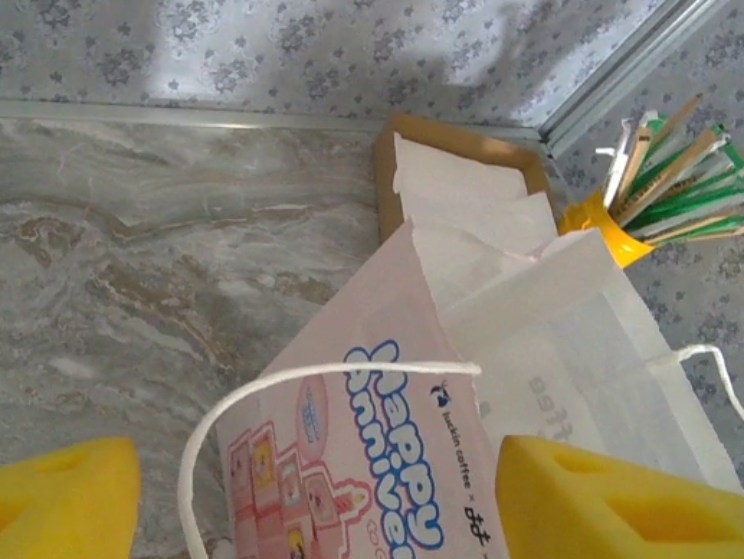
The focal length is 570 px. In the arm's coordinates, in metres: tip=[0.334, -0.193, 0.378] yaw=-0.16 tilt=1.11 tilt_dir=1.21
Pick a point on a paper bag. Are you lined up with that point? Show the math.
Paper bag: pixel (361, 471)
Spot straight below the gripper: below the image
Gap right in the image: about 0.074 m
Gap up in the image: about 0.040 m
Image right, in the arm's axes = (cos(yaw), sin(yaw)) = (cos(-0.16), sin(-0.16)) = (0.987, -0.159)
Image up, in the arm's axes = (-sin(yaw), cos(yaw)) = (0.159, 0.987)
Move = gap right * image right + gap up * image up = 0.074 * (0.987, -0.159) + 0.040 * (0.159, 0.987) = (0.079, 0.028) m
New position = tip + move = (0.334, -0.193) + (0.079, 0.028) = (0.413, -0.165) m
Distance to move = sqrt(0.079^2 + 0.028^2) = 0.084 m
Lined up (within 0.02 m)? 0.084 >= 0.02, so no
